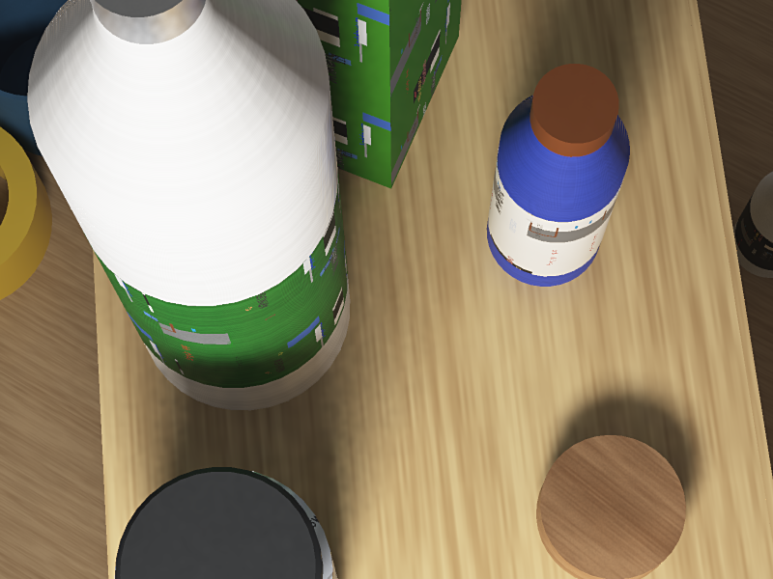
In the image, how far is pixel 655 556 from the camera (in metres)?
0.683

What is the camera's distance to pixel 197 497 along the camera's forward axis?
0.592 meters

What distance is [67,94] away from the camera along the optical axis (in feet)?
1.587

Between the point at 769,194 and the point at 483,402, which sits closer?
the point at 483,402

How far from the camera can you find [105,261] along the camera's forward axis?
0.568m

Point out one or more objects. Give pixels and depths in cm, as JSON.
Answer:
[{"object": "bottle", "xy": [558, 177], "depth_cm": 63.0}]

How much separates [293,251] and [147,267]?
4.8 centimetres

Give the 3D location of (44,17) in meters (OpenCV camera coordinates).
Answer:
(-0.212, -0.169, 1.090)

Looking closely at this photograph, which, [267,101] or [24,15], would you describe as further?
[24,15]

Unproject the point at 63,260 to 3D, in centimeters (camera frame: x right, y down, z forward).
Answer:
(-19.7, -1.8, 107.0)

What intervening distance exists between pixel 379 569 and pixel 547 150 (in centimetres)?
19.1

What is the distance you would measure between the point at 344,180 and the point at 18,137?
1.253ft

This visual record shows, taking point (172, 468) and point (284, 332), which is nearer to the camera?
point (284, 332)

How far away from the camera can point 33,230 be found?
1.034m

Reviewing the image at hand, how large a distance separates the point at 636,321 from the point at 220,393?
0.176 m

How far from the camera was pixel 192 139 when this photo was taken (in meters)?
0.477

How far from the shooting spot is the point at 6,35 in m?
1.082

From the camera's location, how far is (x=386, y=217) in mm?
746
